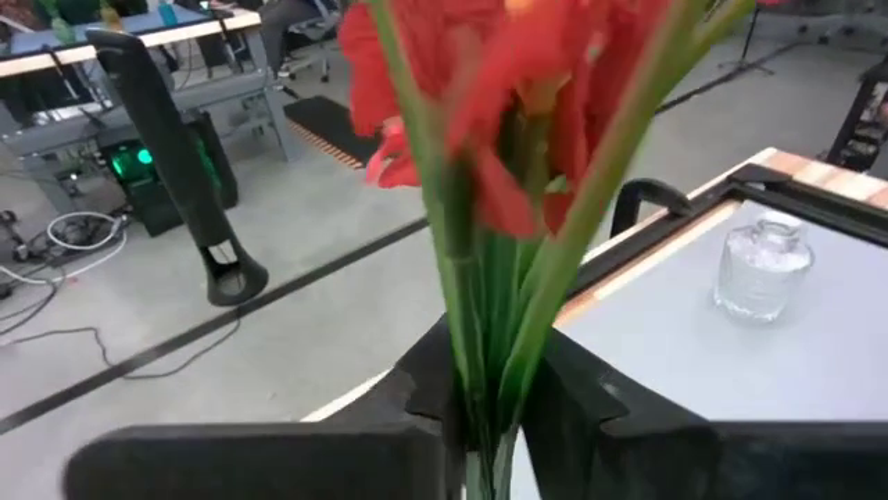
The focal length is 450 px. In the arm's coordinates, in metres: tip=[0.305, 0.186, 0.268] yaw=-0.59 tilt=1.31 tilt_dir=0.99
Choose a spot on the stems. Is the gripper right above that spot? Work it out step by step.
Stems: at (484, 334)
Where the gripper would land: (489, 332)
Error right in the picture ≈ -0.003 m
Error up in the picture ≈ -0.022 m
Picture right, in the arm's axes = (cos(yaw), sin(yaw)) = (cos(-0.59), sin(-0.59)) = (0.831, -0.556)
Picture up, in the arm's axes = (-sin(yaw), cos(yaw)) = (0.556, 0.831)
Move = error right · picture right + error up · picture up = -0.003 · (0.831, -0.556) + (-0.022) · (0.556, 0.831) = (-0.015, -0.017) m
New position = tip + move = (0.305, 0.186) + (-0.015, -0.017) = (0.290, 0.169) m
Distance to move = √((-0.015)² + (-0.017)²) = 0.023 m
Lined up (within 0.02 m)? 0.023 ≥ 0.02, so no
